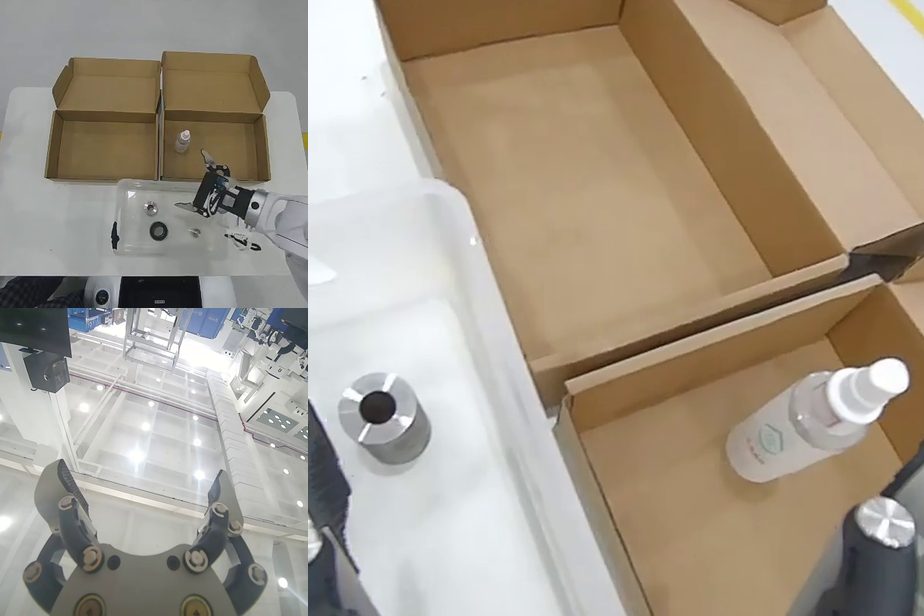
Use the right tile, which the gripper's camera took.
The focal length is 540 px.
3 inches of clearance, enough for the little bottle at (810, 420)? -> yes
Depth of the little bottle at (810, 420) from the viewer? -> 24.4 centimeters
